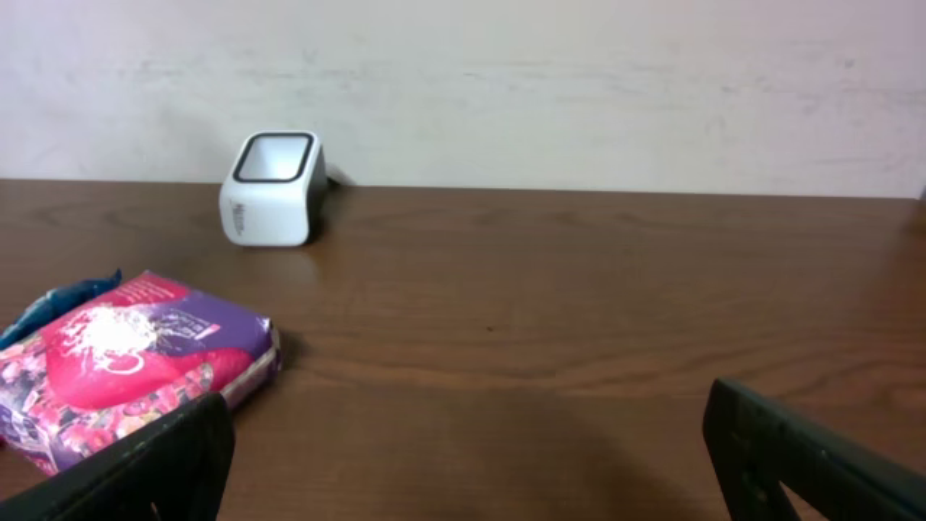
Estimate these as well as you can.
Give three numbers, x, y, z, in centimetres: the position of the pink-purple package relative to the camera, with axes x forward, y left, z up. -> (26.6, 17.3, -5.0)
hey, could you tell me where the small white box-shaped barcode scanner is compared to the gripper's fingertips? i'd like x, y, z in centimetres, with the camera's axes being x forward, y left, z up. -> (36.4, 18.3, 9.6)
